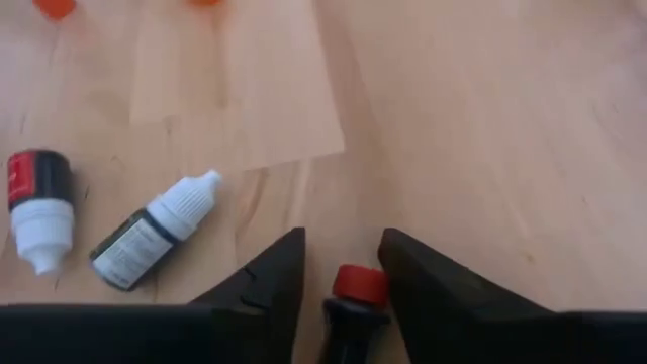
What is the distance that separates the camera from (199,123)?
14.1 cm

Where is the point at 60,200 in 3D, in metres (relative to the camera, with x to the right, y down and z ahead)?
(-0.103, 0.007, 0.128)

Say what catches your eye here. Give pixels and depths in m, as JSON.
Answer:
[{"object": "red cap", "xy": [360, 286], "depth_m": 0.093}]

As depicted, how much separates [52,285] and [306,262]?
0.341 feet

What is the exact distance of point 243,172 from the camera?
0.13m

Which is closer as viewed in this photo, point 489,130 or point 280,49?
point 489,130

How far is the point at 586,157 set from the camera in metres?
0.11

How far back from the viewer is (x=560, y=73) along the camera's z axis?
11.9cm

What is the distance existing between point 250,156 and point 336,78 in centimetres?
4.7

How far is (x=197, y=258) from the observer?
12.4 centimetres

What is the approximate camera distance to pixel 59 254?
12.4 cm

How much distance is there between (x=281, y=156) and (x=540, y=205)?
8.9 cm

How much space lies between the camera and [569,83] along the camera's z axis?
0.386 feet

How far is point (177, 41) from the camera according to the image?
0.535 feet

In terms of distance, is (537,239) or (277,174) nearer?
(537,239)

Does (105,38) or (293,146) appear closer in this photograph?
(293,146)

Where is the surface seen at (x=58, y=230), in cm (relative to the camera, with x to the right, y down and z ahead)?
(-10.0, 1.8, 12.3)

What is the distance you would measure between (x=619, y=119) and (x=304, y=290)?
0.12m
